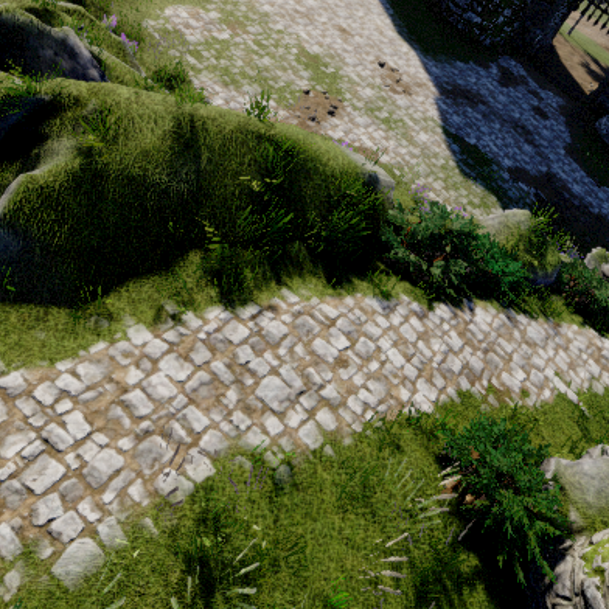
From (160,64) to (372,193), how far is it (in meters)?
9.34

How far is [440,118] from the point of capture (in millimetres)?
18894

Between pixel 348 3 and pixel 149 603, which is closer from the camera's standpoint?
pixel 149 603

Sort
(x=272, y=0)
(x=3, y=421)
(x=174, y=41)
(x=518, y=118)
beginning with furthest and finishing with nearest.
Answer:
(x=518, y=118) > (x=272, y=0) > (x=174, y=41) > (x=3, y=421)

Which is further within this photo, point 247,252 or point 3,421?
point 247,252

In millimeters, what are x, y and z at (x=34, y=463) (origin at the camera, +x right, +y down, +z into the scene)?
(-2873, 1702, 5992)

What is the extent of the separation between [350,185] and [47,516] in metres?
6.99

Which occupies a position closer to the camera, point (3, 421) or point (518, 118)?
point (3, 421)

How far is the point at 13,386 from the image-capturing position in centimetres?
644

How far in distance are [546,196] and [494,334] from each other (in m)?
11.9

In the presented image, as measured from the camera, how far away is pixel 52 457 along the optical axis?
6.06 meters

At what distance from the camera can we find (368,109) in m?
17.6

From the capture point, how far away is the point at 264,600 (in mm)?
5722

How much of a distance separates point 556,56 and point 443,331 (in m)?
30.6

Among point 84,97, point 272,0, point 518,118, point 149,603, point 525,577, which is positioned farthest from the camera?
point 518,118

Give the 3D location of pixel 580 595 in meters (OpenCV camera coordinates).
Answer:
(3.43, 3.58, 6.00)

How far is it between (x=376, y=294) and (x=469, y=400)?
97.7 inches

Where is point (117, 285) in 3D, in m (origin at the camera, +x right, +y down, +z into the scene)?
(-2.62, -0.31, 7.54)

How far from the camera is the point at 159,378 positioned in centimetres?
686

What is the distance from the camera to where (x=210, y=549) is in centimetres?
576

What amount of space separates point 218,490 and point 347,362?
2603mm

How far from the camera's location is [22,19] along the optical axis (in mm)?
9460

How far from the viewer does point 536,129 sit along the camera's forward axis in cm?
2208
